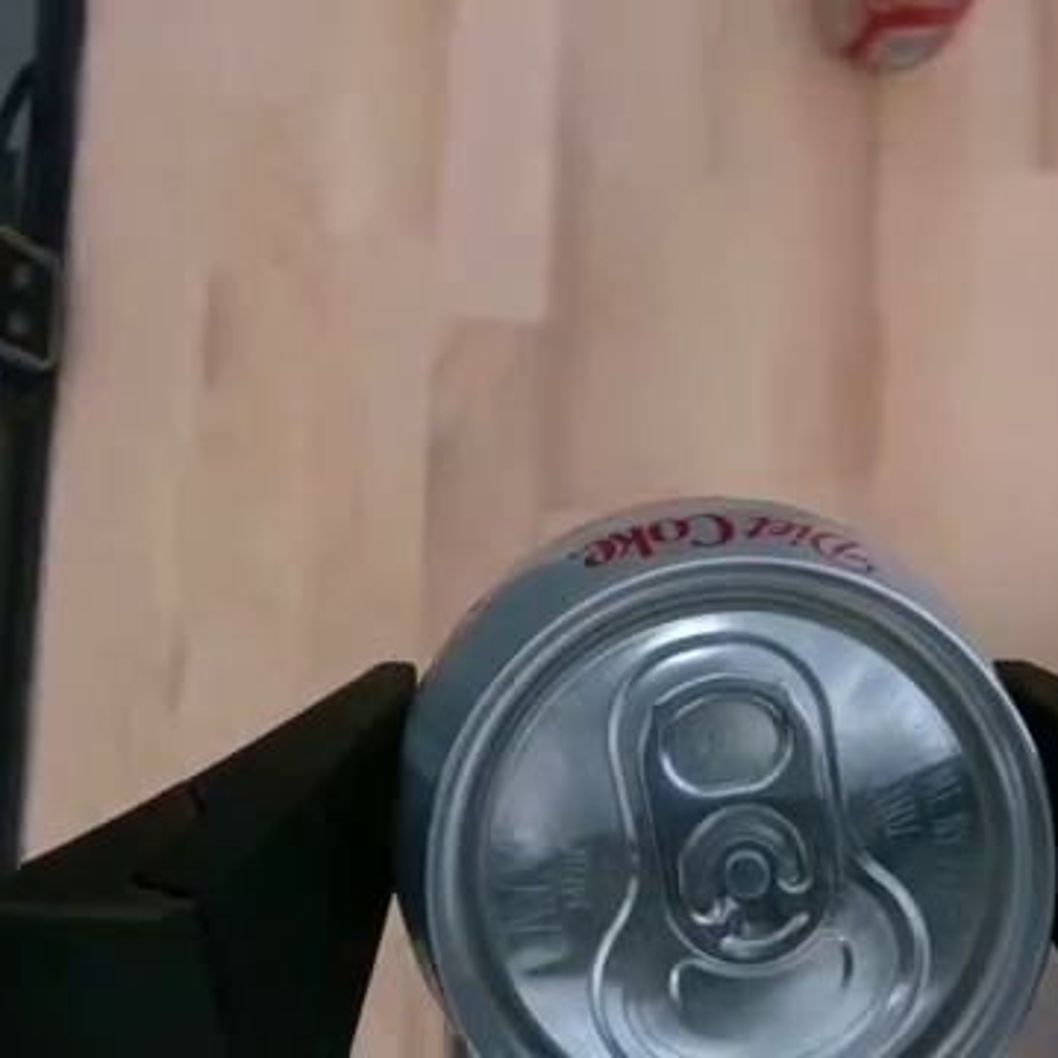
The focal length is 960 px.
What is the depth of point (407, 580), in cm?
38.2
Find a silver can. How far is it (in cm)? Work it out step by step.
Location: (727, 856)
Edges: (404, 778), (1041, 778)
Apparent size = 1041 - 404 = 637 px
Physical size ≈ 5.5 cm
Distance = focal length * physical size / apparent size = 960 * 5.5 / 637 = 8.3 cm
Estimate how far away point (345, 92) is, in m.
0.396
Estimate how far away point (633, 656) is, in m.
0.080
